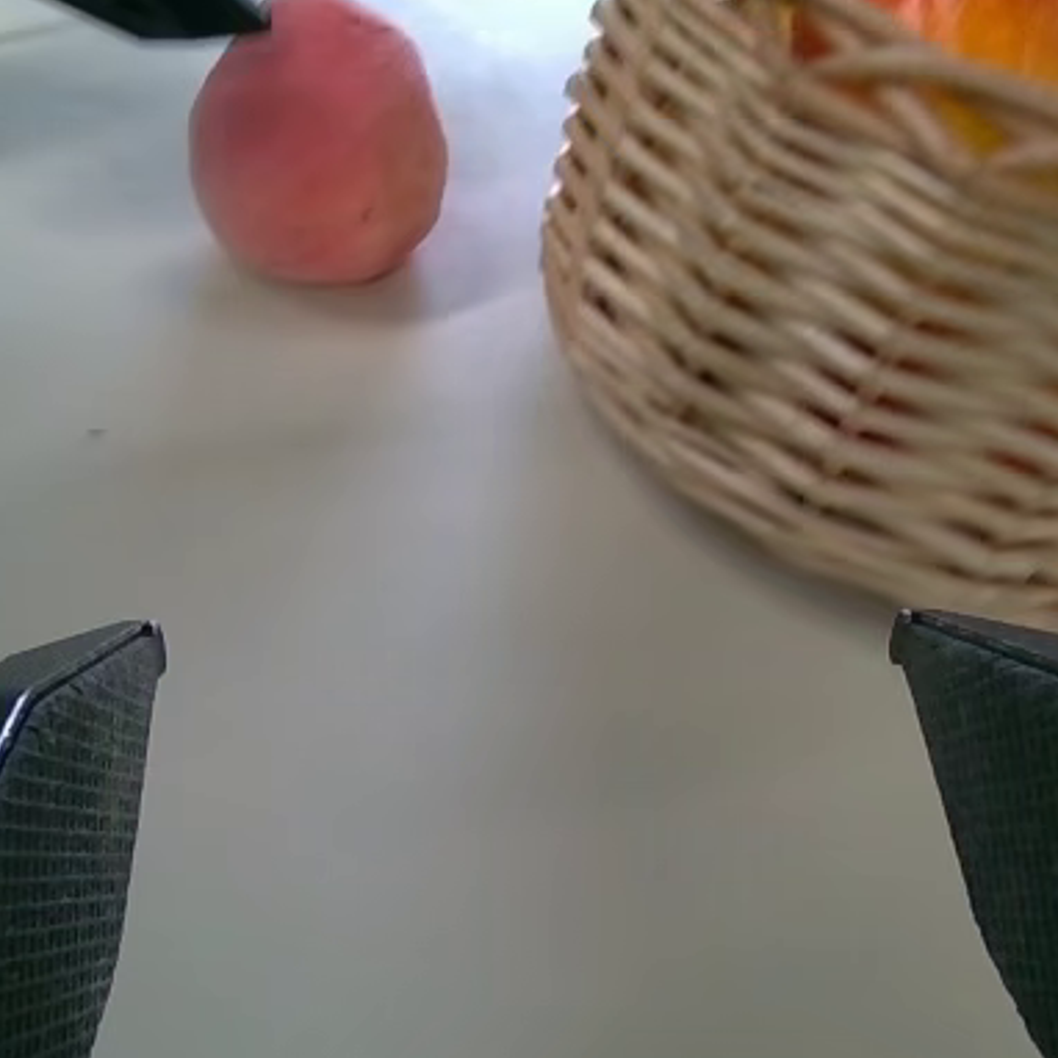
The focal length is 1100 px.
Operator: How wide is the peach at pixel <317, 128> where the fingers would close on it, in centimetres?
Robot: I'd estimate 6.3 centimetres.
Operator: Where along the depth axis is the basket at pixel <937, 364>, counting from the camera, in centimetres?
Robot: Roughly 18.1 centimetres.
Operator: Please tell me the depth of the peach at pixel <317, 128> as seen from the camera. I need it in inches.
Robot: I'd say 10.0 inches.
